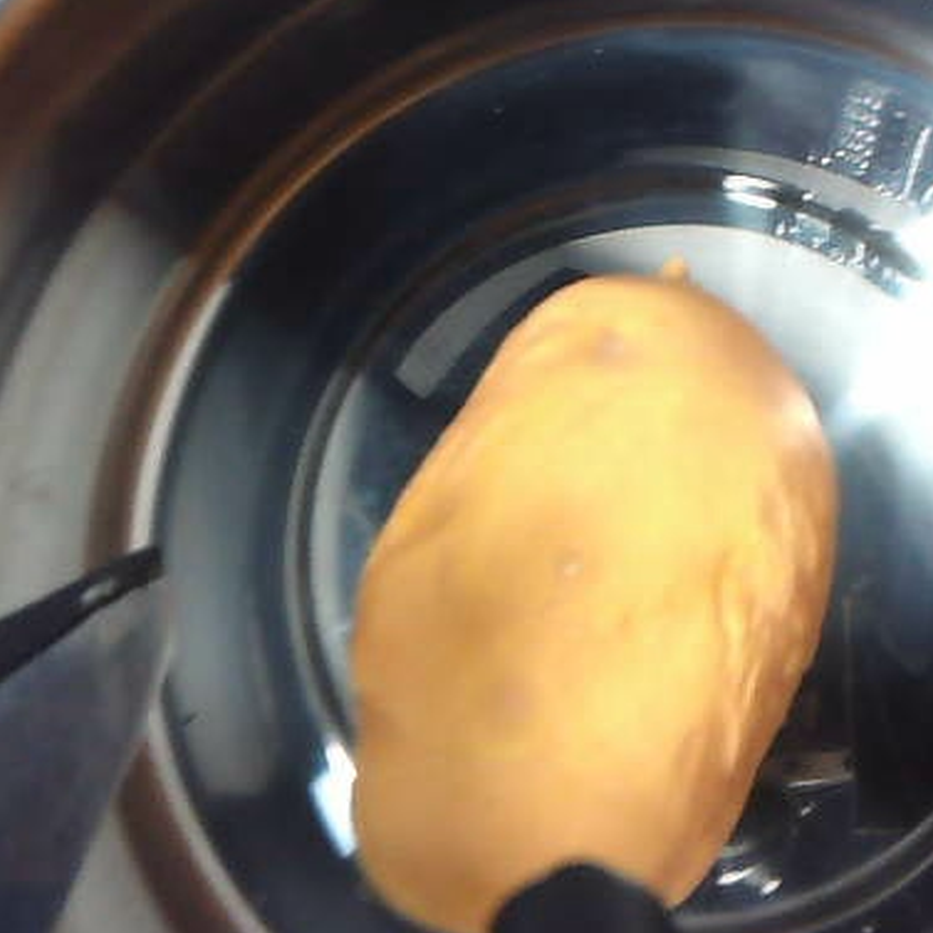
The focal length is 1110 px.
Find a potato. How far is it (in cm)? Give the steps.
Position in the image: (595, 590)
Opposite edges: (389, 520), (791, 705)
Size in pixels = sqrt((791 - 389)^2 + (705 - 520)^2) = 443 px
Physical size ≈ 5.8 cm
Distance from the camera = focal length * physical size / size in pixels = 1110 * 5.8 / 443 = 14.5 cm
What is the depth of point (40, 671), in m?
0.101
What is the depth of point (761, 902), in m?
0.179
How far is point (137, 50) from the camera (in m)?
0.153
